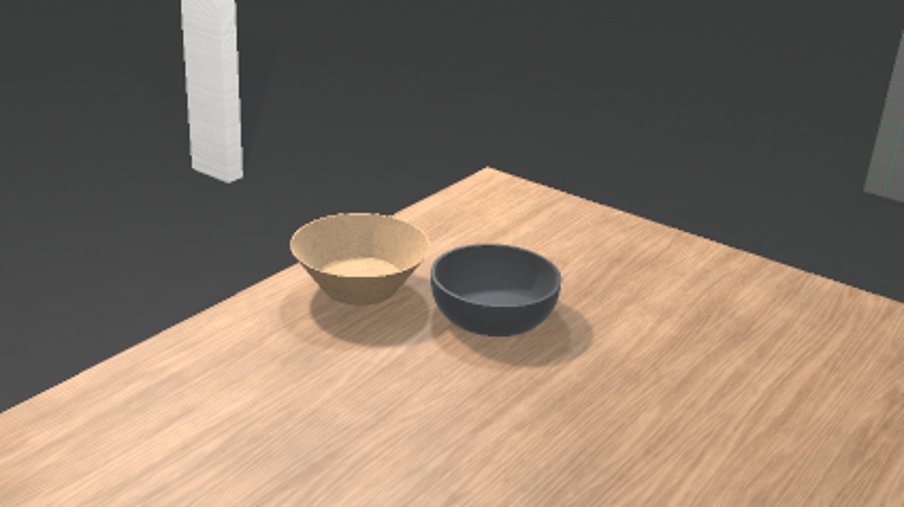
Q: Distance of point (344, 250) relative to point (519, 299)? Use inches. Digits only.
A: 5
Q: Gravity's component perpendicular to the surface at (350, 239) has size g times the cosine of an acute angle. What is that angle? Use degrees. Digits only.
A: 56
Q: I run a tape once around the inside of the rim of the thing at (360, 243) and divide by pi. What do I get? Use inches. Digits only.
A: 4
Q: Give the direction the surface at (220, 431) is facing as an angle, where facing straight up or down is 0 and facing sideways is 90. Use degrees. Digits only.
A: 0
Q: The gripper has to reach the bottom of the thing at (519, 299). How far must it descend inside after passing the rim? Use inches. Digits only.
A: 1
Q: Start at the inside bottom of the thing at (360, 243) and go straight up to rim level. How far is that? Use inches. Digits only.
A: 1
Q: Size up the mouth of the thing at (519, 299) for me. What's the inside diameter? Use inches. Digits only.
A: 3
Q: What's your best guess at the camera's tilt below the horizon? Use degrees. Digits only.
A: 28
